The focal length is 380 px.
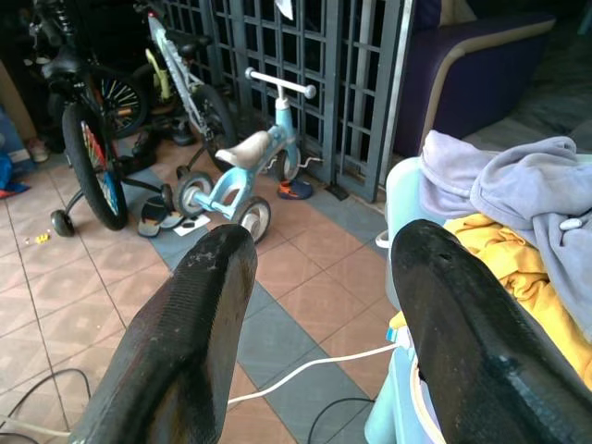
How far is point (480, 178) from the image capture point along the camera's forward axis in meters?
0.39

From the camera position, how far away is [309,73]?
1344 mm

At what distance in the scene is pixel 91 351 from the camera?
982mm

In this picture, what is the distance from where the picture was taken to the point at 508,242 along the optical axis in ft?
1.12

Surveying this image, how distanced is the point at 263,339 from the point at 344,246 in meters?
0.41

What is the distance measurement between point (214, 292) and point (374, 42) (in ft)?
4.13

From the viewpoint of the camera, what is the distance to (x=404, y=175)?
0.47 metres

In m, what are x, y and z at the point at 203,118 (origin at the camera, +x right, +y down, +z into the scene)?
(-0.372, -0.406, 1.455)

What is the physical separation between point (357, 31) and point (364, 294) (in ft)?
2.68

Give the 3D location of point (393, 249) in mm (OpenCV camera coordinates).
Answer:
(26, 7, 104)

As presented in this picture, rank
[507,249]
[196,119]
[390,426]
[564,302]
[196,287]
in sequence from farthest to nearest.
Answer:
[196,119]
[390,426]
[507,249]
[564,302]
[196,287]

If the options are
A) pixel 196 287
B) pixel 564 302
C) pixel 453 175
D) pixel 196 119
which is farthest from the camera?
pixel 196 119

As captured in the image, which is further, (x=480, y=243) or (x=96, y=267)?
(x=96, y=267)

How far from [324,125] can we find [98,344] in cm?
99.9

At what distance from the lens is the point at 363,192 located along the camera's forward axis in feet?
4.52

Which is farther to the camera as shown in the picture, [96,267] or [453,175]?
[96,267]

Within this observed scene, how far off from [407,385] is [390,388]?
153 mm

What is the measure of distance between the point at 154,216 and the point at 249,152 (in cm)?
41.8

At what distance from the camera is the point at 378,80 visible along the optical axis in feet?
3.80

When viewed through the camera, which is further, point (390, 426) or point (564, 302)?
point (390, 426)

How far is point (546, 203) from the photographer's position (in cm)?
32.1

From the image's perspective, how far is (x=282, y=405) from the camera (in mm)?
882

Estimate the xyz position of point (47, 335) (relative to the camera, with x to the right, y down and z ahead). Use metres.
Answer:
(-0.690, 0.308, 1.017)
